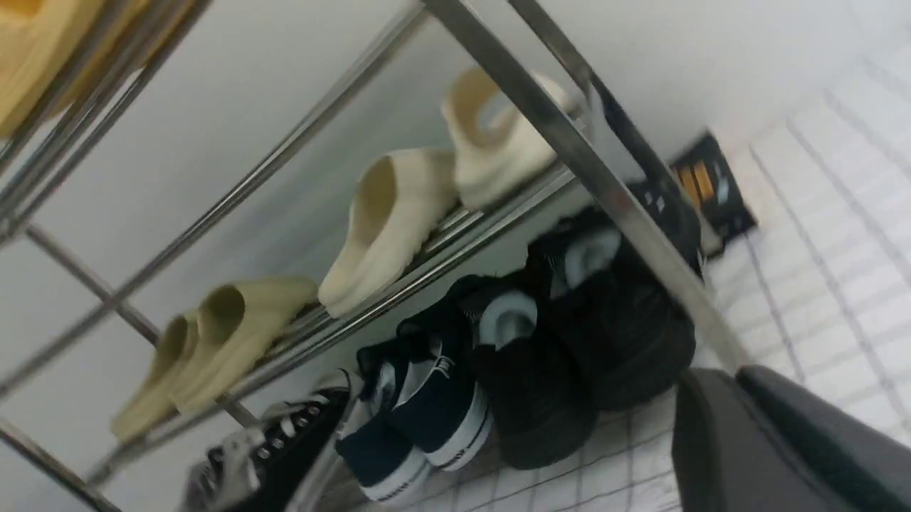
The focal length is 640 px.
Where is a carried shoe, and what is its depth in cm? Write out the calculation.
Position in the image: (403, 201)
Endpoints: (322, 303), (439, 150)
Span in pixels = √((439 - 322)² + (303 - 150)²) = 193 px
Physical span ≈ 17.9 cm
Distance = focal length × physical span / span in pixels = 640 × 17.9 / 193 = 59.4 cm
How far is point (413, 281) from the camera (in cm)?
49.5
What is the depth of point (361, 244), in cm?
58.7
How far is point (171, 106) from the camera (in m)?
0.767
